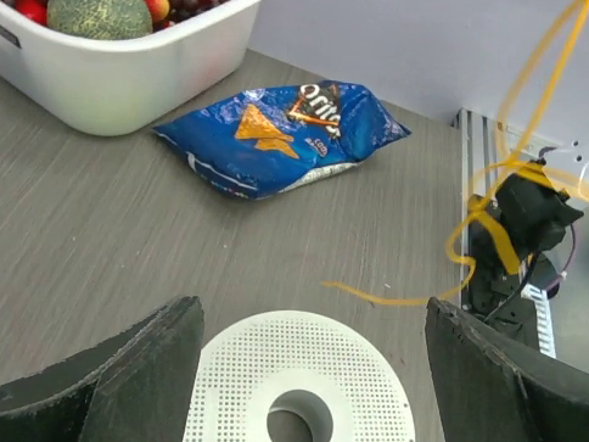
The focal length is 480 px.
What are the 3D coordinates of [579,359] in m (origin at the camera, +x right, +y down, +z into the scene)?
(0.358, 0.174, 0.565)

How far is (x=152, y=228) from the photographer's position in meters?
0.53

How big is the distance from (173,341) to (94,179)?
47.7 cm

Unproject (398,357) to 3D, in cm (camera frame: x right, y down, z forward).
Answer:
(11.3, 14.7, 50.3)

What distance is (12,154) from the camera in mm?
542

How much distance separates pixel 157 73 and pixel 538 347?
0.54 m

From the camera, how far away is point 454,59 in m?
0.77

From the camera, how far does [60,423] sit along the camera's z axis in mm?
67

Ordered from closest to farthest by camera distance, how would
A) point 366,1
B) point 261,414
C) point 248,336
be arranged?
point 261,414, point 248,336, point 366,1

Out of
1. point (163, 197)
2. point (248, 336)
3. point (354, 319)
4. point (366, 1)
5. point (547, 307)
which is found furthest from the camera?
point (366, 1)

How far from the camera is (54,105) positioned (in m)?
0.56

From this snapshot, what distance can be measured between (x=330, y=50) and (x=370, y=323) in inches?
19.09

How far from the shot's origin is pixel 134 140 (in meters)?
0.60

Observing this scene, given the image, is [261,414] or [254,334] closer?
[261,414]

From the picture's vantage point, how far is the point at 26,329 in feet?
1.42

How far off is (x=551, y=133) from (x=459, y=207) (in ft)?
0.96

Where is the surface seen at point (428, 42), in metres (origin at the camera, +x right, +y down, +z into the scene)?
(0.212, -0.281, 0.754)

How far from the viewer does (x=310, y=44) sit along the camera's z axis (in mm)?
802

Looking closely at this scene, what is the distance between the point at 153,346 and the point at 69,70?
0.47 m

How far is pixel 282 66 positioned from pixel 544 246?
1.553 feet

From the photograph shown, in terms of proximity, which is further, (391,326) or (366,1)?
(366,1)

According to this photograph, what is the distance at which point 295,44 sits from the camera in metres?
0.81
